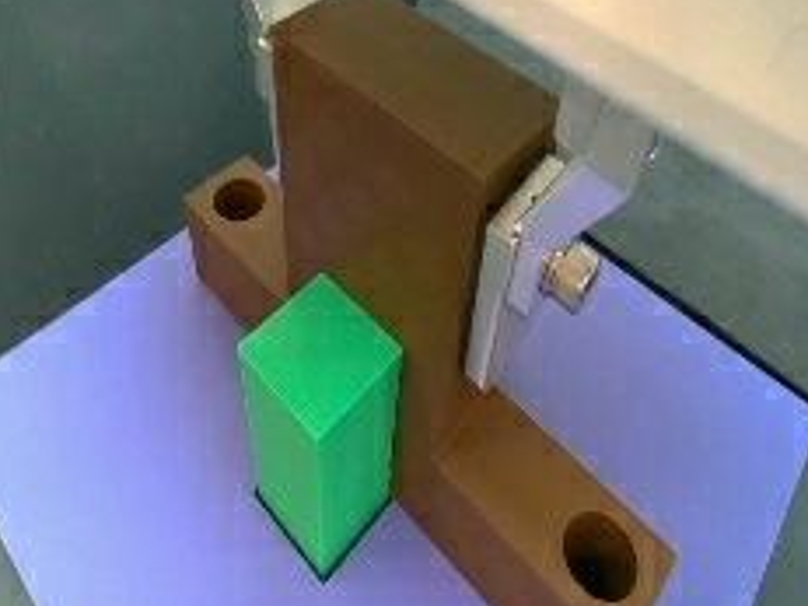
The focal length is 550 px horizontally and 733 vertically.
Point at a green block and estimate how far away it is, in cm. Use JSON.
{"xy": [320, 415], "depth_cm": 12.7}
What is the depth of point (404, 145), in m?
0.107
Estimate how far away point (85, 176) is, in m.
0.273
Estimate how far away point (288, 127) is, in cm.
13.2
